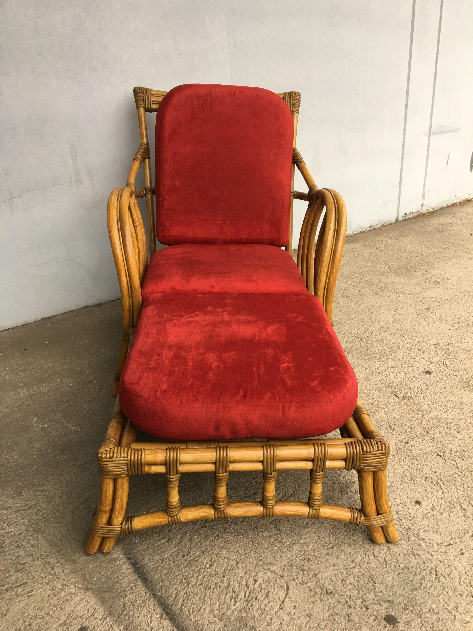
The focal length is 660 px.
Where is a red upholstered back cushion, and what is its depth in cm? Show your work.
Pixel: (222, 166)
Opposite edges: (221, 85), (225, 242)
Apparent size = √((225 - 221)² + (242 - 85)²) = 157 px
Actual size ≈ 55.9 cm
Depth = focal length · actual size / apparent size = 660 · 55.9 / 157 = 235.0 cm
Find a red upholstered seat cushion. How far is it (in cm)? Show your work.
Pixel: (236, 368)
Opposite edges: (125, 364), (354, 373)
Apparent size = √((354 - 125)² + (373 - 364)²) = 229 px
Actual size ≈ 56.5 cm
Depth = focal length · actual size / apparent size = 660 · 56.5 / 229 = 162.8 cm
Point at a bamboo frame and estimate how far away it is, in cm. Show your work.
Pixel: (231, 454)
Opposite edges: (164, 94), (253, 514)
Apparent size = √((253 - 164)² + (514 - 94)²) = 429 px
Actual size ≈ 107.3 cm
Depth = focal length · actual size / apparent size = 660 · 107.3 / 429 = 165.1 cm
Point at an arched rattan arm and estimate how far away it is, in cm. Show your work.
Pixel: (127, 262)
Opposite edges: (116, 392), (125, 186)
Apparent size = √((125 - 116)² + (392 - 186)²) = 206 px
Actual size ≈ 61.1 cm
Depth = focal length · actual size / apparent size = 660 · 61.1 / 206 = 195.8 cm
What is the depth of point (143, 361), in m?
1.65
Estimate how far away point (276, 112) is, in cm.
236.3
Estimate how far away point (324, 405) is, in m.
1.57
